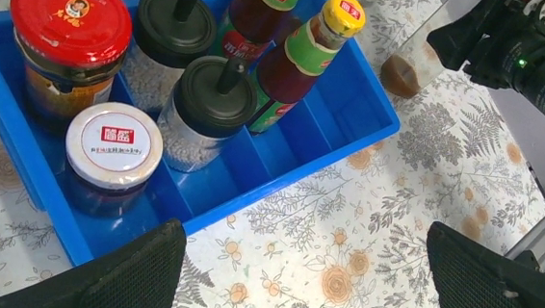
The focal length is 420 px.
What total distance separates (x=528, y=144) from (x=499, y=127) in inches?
4.07

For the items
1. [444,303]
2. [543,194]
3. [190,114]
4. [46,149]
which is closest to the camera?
[444,303]

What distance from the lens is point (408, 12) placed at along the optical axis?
0.696 m

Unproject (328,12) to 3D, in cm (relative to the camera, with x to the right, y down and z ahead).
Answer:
(4.2, -10.4, 30.5)

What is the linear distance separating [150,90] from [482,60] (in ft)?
1.126

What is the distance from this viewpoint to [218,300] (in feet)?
1.266

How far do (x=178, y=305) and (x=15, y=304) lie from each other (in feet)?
1.026

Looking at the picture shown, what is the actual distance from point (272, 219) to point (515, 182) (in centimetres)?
48.1

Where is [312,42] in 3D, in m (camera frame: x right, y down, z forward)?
(0.032, -0.087, 0.327)

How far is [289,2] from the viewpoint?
0.361 m

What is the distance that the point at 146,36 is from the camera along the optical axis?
0.325 meters

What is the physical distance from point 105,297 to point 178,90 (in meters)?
0.248

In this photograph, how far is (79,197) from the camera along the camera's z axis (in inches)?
12.90

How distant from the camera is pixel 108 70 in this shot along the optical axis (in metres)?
0.293

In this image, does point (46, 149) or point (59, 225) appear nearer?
point (59, 225)

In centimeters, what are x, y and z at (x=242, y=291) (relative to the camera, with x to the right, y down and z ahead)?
(-2.9, 13.3, 39.9)

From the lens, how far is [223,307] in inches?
15.20

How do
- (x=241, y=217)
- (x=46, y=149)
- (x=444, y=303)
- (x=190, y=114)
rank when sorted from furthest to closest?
(x=241, y=217)
(x=46, y=149)
(x=190, y=114)
(x=444, y=303)

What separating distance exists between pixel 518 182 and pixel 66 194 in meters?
0.681

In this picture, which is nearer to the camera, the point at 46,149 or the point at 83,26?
the point at 83,26

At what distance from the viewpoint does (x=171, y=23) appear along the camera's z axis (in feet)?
1.083

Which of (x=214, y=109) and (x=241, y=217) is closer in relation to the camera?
(x=214, y=109)

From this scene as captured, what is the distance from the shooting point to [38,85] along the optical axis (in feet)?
0.992
